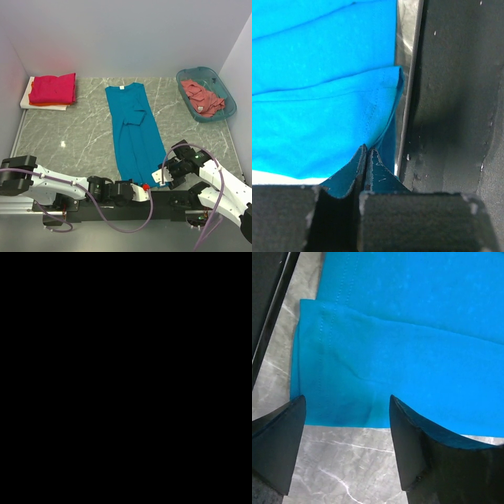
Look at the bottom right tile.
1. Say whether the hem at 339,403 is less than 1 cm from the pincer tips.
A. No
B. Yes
A.
